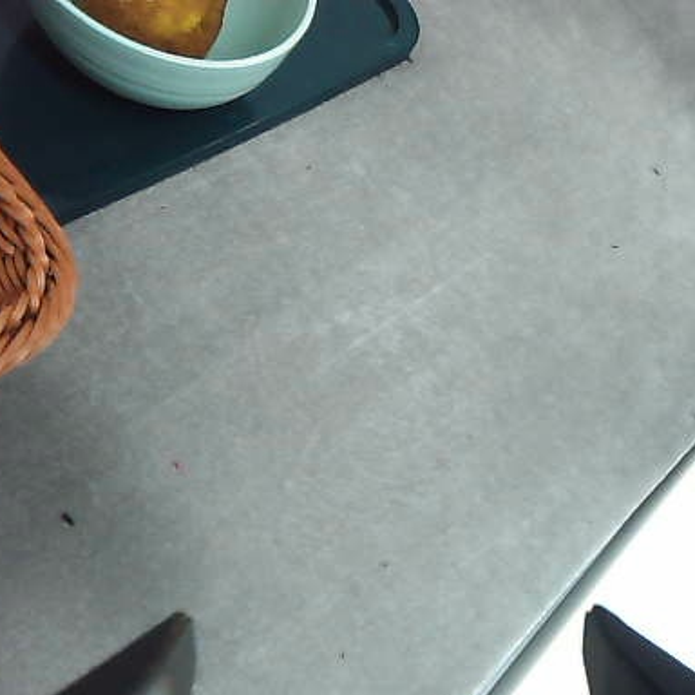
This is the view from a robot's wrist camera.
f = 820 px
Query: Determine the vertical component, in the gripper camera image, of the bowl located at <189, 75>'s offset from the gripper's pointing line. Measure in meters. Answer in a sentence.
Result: Nudge it 0.090 meters up.
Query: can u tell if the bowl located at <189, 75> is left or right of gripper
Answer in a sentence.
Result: That's left.
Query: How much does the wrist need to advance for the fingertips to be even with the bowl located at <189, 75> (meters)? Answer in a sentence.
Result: That'd be 0.240 meters.
